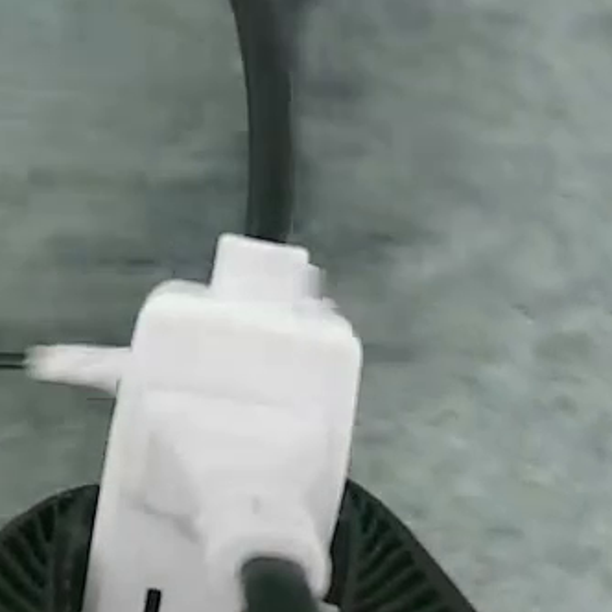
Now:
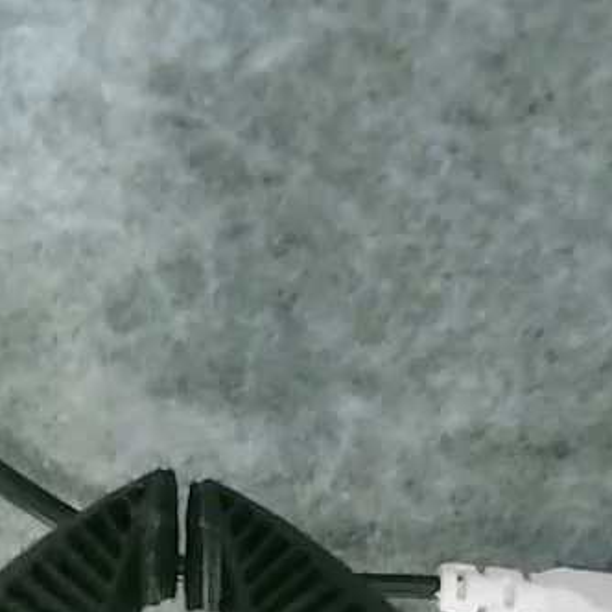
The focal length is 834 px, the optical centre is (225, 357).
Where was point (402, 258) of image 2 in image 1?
[16, 92]
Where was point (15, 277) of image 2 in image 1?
out of view
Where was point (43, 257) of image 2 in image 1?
out of view
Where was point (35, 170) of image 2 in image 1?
out of view
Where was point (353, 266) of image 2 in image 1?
out of view
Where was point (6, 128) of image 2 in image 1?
out of view
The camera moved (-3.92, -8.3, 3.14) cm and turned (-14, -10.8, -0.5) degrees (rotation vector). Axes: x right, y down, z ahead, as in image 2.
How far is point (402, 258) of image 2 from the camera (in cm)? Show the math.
Match in image 1: (16, 92)
Lens distortion: small
Without the rotation = (16, 92) rotated by (14, 10.8, 0.5) degrees = (167, -146)
Disparity in y = -146 - 258 = -404 px
Pixels from centre = -146 - 357 = -503 px
Depth = (focal length * move down - pixels from centre * move ahead) / disparity = (834 * (-8.3) - (-503) * 3.14) / (-404) = (-6922.2 - (-1579.42)) / (-404) = -5342.78 / (-404) = 13.2 cm
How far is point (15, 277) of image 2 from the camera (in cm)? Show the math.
Match in image 1: out of view, so can't triangulate
Estimated depth: about 13.6 cm
